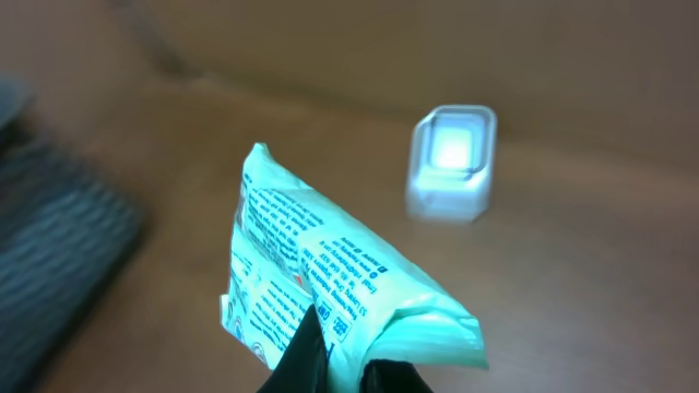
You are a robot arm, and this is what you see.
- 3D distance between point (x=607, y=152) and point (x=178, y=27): 79 cm
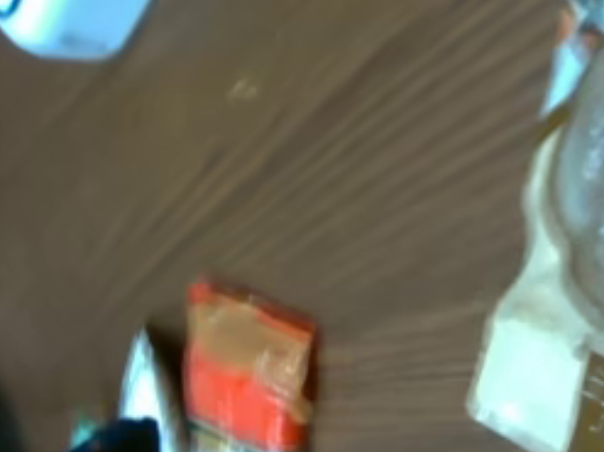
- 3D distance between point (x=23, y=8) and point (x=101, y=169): 14 cm
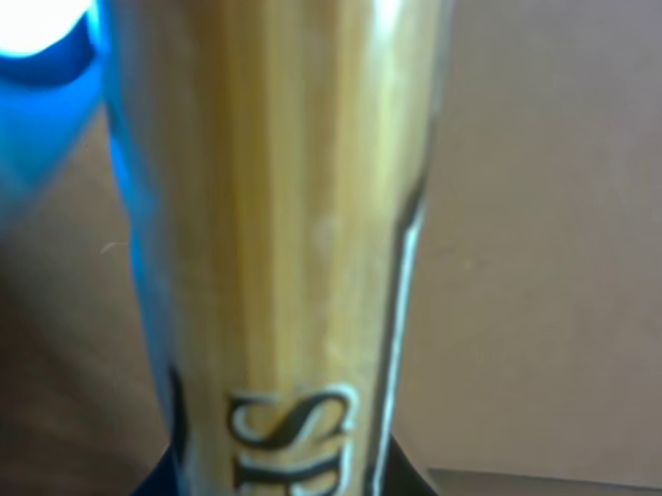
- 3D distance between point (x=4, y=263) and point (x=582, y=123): 25 cm
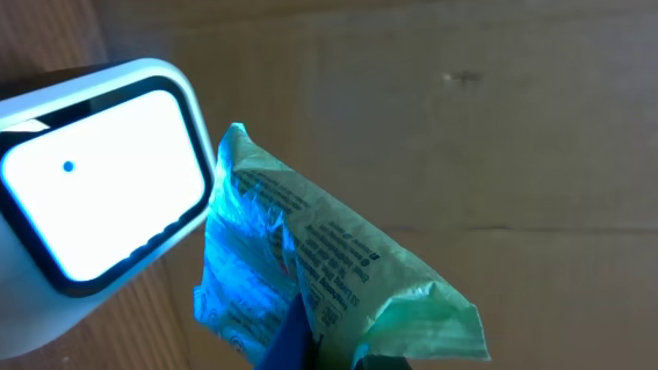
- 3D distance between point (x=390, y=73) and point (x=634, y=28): 14 cm
